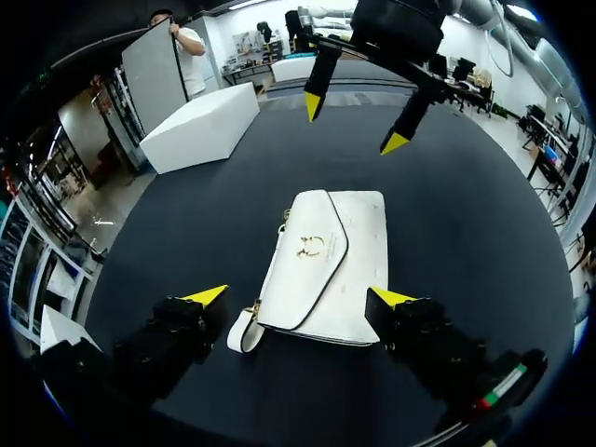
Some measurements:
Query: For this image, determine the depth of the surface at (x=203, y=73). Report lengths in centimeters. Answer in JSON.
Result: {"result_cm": 322.0}
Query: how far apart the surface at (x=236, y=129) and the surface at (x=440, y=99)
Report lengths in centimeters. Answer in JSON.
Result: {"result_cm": 56.3}
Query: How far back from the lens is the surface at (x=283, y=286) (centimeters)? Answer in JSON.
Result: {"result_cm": 21.0}
